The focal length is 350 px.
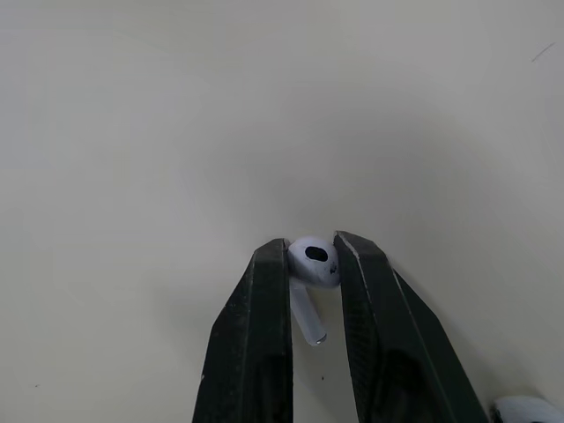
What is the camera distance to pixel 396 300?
6.7 cm

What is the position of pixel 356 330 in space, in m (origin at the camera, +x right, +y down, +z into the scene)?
(0.016, 0.025, 0.073)

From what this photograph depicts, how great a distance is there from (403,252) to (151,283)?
7.4 cm

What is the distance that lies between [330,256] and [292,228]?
0.059 ft

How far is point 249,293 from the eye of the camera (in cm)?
7.0

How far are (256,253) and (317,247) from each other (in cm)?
1.7

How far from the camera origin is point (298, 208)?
10.5cm

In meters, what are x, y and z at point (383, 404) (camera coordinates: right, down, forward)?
(0.019, 0.036, 0.065)

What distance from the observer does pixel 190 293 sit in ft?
0.331

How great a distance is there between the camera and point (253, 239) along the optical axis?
0.341 ft

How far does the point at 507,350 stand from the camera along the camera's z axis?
0.317 ft

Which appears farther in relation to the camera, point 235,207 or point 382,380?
point 235,207

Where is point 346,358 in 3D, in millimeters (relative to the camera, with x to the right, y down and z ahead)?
(17, 39, 92)

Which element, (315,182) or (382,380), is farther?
(315,182)

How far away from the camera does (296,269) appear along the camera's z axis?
8.7 centimetres

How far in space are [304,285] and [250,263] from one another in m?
0.019

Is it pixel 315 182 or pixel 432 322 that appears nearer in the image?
pixel 432 322

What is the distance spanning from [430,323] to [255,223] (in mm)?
57

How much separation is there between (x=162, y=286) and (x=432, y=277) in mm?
79

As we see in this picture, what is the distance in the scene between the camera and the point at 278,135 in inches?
4.20

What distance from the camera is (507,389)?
0.096 metres
